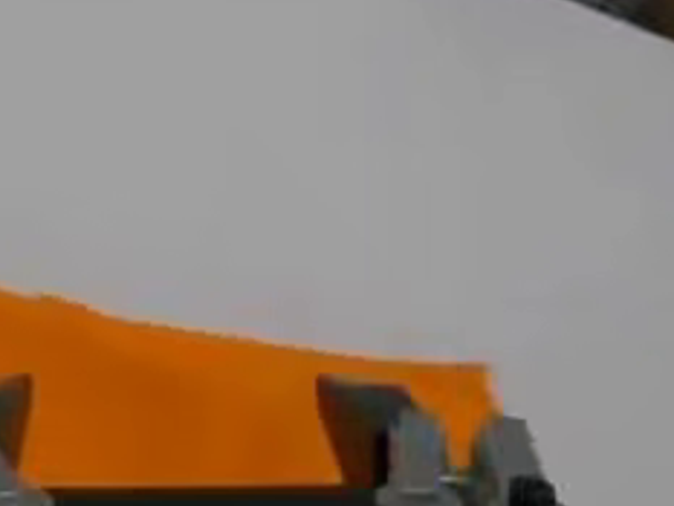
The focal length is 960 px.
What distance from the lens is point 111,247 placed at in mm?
353

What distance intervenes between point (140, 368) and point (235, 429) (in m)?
0.038

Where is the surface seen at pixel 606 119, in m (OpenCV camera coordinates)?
(0.156, -0.081, 0.610)

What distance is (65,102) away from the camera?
0.390 m

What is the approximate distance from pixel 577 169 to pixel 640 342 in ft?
0.377

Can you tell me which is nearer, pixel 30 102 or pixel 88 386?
pixel 88 386

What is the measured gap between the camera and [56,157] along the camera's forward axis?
1.206ft

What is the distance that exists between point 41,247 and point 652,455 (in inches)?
10.36

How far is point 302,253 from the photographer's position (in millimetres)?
404

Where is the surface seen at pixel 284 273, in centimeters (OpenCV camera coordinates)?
(-2.2, 0.8, 39.2)

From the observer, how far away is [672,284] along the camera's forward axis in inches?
20.63

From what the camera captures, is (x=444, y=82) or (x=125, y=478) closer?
(x=125, y=478)

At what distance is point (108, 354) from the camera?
12.25 inches

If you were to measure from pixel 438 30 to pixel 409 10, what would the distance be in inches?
0.82

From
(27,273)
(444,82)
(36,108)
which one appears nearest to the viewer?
(27,273)

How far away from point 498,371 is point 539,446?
34mm

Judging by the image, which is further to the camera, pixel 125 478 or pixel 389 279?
pixel 389 279

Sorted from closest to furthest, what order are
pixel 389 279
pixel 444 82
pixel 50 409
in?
1. pixel 50 409
2. pixel 389 279
3. pixel 444 82

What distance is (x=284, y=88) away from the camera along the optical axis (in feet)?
1.551

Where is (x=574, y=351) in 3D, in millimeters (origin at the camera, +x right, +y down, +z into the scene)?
(99, 42, 450)

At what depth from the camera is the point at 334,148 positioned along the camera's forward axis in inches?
18.15

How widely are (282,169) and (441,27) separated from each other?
20.2cm

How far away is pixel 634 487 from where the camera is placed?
41.4cm
